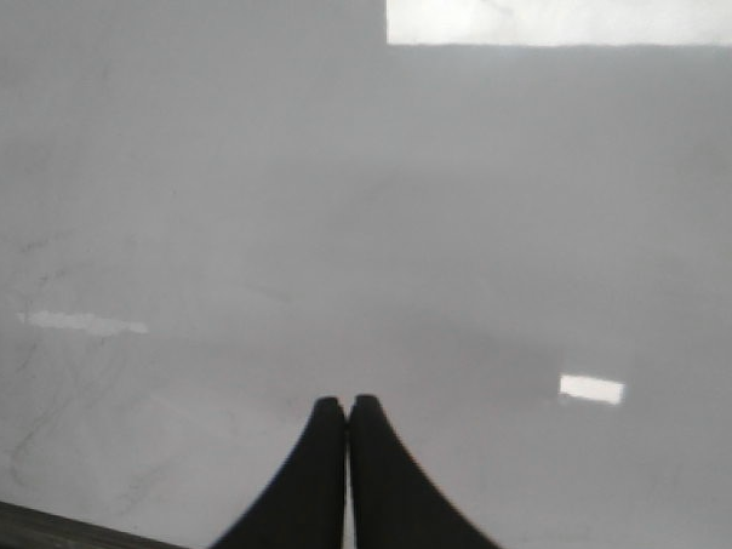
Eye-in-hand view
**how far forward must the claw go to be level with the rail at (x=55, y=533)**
approximately 12.9 centimetres

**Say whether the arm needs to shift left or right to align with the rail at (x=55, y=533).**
left

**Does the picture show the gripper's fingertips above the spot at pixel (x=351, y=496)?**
yes

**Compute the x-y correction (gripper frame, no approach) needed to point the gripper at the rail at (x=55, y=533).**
left: 13.9 centimetres / down: 14.4 centimetres

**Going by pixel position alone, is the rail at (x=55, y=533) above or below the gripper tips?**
below

